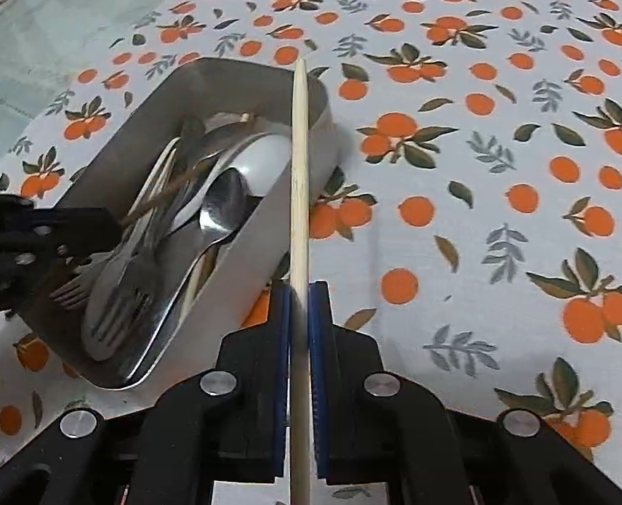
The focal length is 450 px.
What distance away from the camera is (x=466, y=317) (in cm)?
22.4

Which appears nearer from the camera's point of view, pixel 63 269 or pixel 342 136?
pixel 63 269

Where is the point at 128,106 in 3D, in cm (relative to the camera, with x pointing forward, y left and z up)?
(35.7, 16.1, 12.5)

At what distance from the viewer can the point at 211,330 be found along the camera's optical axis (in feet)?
0.702

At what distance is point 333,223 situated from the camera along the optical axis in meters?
0.265

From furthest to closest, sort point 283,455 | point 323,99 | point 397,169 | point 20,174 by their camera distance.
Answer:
point 20,174
point 397,169
point 323,99
point 283,455

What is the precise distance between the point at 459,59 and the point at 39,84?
0.451 meters

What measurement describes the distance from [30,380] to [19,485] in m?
0.236

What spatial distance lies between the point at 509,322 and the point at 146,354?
199mm

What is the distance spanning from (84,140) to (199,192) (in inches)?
6.16

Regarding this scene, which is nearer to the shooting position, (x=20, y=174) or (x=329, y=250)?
(x=329, y=250)

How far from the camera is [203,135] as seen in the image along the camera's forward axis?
0.317 metres

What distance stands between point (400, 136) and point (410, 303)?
118 millimetres

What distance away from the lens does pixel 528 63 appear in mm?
304

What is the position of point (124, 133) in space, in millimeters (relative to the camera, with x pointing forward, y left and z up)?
(263, 120, 74)

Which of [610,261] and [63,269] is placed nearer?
[610,261]

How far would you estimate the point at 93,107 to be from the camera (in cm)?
36.9

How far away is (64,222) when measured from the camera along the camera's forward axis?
189 millimetres

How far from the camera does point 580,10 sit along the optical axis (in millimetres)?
329

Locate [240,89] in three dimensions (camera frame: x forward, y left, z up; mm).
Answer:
(295, 50, 113)

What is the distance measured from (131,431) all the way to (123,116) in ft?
1.112

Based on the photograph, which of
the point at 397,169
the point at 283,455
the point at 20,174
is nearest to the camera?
the point at 283,455

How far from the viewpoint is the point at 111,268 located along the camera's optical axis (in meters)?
0.255
